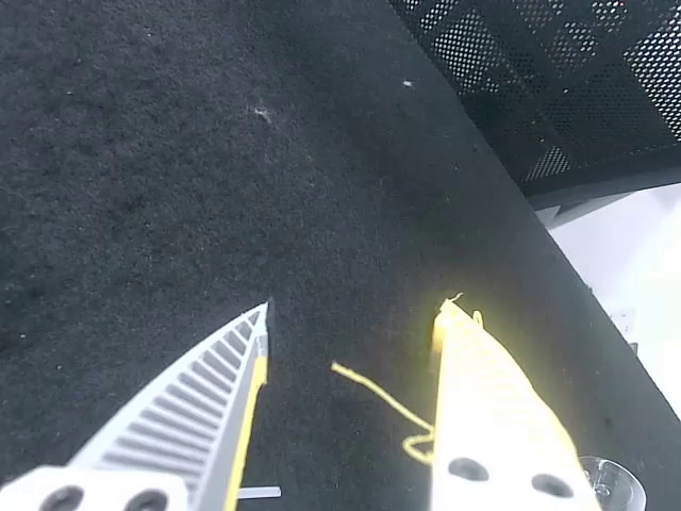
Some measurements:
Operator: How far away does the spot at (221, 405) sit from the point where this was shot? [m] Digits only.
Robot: 0.087
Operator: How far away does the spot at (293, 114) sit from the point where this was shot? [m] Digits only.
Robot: 0.276
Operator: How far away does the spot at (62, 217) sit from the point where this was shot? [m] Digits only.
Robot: 0.177
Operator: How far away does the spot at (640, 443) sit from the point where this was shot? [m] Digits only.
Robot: 0.357
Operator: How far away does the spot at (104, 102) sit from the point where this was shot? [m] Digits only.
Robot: 0.207
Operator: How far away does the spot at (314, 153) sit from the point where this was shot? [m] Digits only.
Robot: 0.272
